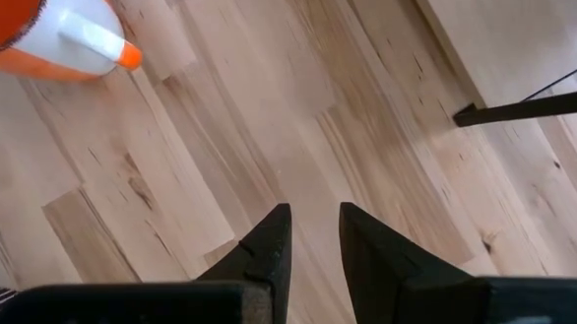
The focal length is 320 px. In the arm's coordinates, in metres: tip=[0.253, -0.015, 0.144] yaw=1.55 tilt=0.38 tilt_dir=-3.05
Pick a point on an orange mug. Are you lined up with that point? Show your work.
Orange mug: pixel (43, 28)
Going straight down, the gripper lands at: (308, 188)
Gap right in the picture ≈ -0.141 m
Gap up in the picture ≈ 0.089 m
Picture right, in the arm's axes = (cos(yaw), sin(yaw)) = (cos(1.55), sin(1.55)) = (0.021, 1.000)
Picture up, in the arm's axes = (-sin(yaw), cos(yaw)) = (-1.000, 0.021)
Move = gap right · picture right + gap up · picture up = -0.141 · (0.021, 1.000) + 0.089 · (-1.000, 0.021) = (-0.092, -0.139) m
Goal = tip + move = (0.253, -0.015) + (-0.092, -0.139) = (0.161, -0.154) m
Length of the move = √((-0.092)² + (-0.139)²) = 0.167 m
Lined up (within 0.02 m)? 0.167 ≥ 0.02, so no
